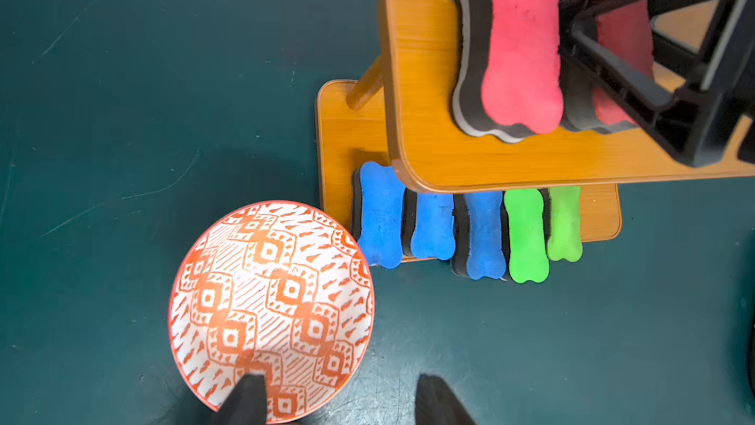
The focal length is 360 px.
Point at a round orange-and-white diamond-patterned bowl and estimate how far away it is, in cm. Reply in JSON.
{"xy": [271, 301], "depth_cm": 24.8}
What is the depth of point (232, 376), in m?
0.21
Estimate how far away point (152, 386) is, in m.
0.23
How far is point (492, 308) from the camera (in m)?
0.31
